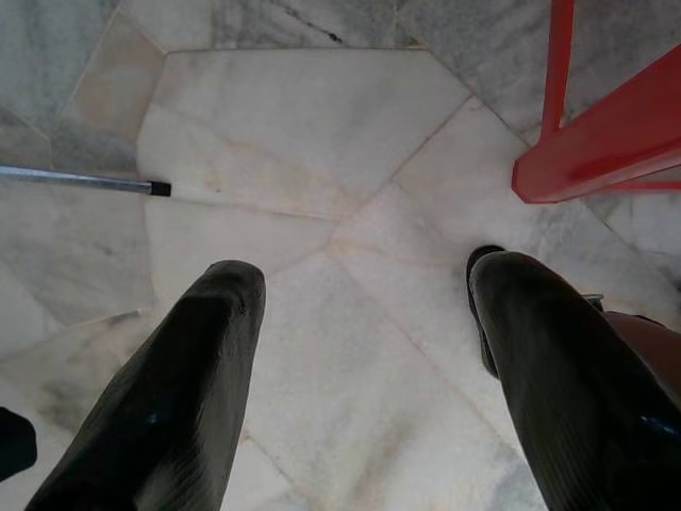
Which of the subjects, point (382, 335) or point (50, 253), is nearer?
point (382, 335)

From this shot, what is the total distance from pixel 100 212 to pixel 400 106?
52.7 cm

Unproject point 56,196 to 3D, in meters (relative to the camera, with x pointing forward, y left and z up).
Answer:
(0.745, 0.503, 0.103)

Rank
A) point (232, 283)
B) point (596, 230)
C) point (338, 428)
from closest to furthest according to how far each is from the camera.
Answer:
point (232, 283)
point (596, 230)
point (338, 428)

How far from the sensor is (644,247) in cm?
59.6

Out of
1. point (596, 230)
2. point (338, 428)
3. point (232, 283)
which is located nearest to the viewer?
point (232, 283)

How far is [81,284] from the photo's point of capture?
2.474 feet

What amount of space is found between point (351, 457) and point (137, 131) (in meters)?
0.631

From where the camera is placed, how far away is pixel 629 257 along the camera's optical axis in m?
0.600

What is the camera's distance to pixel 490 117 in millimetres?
610

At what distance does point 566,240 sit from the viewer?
610 mm

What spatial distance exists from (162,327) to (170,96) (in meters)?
0.717

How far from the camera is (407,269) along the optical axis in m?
0.647

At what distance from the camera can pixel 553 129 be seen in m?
0.484

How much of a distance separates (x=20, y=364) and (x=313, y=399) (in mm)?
570

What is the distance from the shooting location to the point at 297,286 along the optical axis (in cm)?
67.9

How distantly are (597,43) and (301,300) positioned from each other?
54.9cm

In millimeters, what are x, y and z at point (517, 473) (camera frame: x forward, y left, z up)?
(646, -257, -326)

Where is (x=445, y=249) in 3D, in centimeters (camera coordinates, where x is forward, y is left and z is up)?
(63.6, -14.5, 0.9)

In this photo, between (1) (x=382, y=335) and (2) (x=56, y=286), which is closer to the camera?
(1) (x=382, y=335)

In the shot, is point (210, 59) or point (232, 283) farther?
point (210, 59)

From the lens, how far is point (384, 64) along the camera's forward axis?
626 millimetres

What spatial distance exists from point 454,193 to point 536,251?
0.469ft
